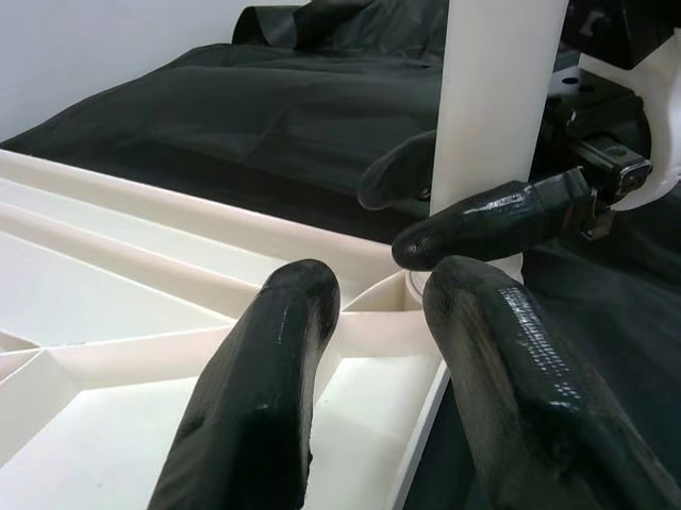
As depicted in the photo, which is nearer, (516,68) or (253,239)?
(516,68)

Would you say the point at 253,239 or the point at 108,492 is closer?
the point at 108,492

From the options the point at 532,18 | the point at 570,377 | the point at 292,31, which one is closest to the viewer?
the point at 570,377

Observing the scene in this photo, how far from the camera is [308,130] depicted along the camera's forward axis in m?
0.380

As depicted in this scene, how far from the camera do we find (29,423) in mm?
190

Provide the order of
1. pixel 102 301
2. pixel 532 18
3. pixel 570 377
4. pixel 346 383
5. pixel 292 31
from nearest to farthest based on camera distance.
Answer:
1. pixel 570 377
2. pixel 532 18
3. pixel 346 383
4. pixel 102 301
5. pixel 292 31

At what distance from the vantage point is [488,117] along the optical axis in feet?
0.499

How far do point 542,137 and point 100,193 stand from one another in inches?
10.89

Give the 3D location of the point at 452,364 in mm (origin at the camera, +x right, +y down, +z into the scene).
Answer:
(20, 21, 81)

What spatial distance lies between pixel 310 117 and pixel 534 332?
0.359 m

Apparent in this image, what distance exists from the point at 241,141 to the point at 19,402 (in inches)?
10.12

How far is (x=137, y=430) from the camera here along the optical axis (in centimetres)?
18.9

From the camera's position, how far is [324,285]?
90mm

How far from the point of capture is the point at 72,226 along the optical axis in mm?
283

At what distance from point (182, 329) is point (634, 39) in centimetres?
22.7

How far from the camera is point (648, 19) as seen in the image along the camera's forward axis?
14.1cm

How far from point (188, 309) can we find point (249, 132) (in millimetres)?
205

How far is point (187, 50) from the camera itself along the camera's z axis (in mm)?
639

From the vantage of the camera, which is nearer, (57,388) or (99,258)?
(57,388)

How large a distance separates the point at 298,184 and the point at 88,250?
148 mm

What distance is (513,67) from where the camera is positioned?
0.142m

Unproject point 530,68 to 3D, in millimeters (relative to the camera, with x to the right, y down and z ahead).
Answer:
(61, -61, 142)

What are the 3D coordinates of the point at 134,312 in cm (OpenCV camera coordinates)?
(-11.6, 3.3, 24.0)
